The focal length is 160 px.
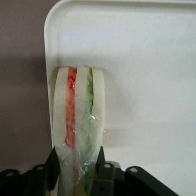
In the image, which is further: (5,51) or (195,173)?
(195,173)

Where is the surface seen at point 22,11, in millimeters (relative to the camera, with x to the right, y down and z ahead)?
(-80, -92, 170)

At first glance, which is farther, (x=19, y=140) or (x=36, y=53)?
(x=19, y=140)

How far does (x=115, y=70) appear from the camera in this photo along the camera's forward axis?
0.18m

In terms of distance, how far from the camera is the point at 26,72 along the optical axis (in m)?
0.19

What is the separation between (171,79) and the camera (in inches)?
7.32

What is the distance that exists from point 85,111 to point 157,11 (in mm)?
129

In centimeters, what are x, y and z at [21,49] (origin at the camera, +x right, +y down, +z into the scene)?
(-8.7, -5.5, 18.1)

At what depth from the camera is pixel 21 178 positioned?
0.11m

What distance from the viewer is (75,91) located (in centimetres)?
14.4

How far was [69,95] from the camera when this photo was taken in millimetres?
144

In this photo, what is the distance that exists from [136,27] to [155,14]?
24 mm

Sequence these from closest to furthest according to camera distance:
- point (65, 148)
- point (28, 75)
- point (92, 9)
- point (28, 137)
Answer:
point (65, 148) → point (92, 9) → point (28, 75) → point (28, 137)

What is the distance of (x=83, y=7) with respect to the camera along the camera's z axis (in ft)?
0.54

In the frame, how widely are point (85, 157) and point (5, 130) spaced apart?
0.468 ft

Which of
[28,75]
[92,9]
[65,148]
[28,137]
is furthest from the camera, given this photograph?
[28,137]

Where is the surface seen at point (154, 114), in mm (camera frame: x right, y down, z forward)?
(71, 21, 199)

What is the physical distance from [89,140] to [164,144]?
0.13m

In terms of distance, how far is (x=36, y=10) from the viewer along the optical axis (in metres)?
0.17

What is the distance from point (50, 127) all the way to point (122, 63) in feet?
0.40

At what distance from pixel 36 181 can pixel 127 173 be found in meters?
0.06

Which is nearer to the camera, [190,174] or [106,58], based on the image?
[106,58]

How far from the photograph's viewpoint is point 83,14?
16.8cm
